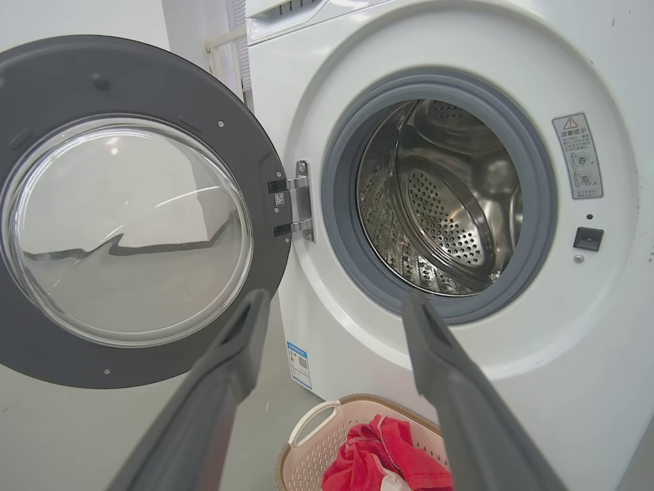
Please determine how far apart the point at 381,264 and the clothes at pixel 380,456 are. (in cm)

~31.3 centimeters.

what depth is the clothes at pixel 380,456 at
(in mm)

~479 millimeters.

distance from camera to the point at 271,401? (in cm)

~77.2 centimeters.

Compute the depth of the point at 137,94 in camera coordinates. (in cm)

~41.1 centimeters.

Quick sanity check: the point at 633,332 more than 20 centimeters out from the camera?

Yes.

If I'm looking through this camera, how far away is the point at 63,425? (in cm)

~73.7 centimeters.

